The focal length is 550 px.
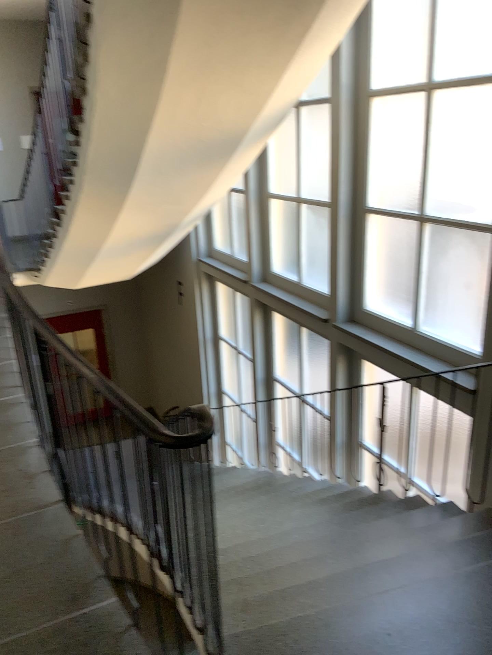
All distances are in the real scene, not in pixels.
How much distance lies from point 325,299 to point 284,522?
6.53 feet

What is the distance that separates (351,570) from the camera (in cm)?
232

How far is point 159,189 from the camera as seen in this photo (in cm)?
482

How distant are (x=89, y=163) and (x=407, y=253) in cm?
255

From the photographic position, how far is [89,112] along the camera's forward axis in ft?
12.4

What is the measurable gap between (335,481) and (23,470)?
2.77 meters

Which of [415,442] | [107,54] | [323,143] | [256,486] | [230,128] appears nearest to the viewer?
[107,54]

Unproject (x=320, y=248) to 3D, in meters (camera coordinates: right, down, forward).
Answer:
(0.64, -0.61, 4.61)

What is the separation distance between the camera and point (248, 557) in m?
2.83

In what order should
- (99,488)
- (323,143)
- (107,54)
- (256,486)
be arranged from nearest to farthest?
(99,488) < (107,54) < (323,143) < (256,486)

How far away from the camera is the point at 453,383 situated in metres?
3.60

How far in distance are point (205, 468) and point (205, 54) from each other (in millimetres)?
2559

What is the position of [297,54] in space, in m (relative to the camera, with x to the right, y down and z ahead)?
(0.32, -1.63, 3.34)

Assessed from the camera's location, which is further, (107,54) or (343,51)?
(343,51)

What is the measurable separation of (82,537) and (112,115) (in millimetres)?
2685

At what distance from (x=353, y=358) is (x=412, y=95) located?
218 centimetres

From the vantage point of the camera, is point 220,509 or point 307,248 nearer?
point 220,509

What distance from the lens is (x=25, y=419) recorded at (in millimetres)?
3318

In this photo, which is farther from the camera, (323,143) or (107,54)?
(323,143)

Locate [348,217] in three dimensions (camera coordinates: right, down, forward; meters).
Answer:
(0.84, -0.84, 4.44)

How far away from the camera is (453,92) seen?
342cm

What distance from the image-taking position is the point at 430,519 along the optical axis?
9.51 ft

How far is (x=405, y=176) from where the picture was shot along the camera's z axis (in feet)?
12.9
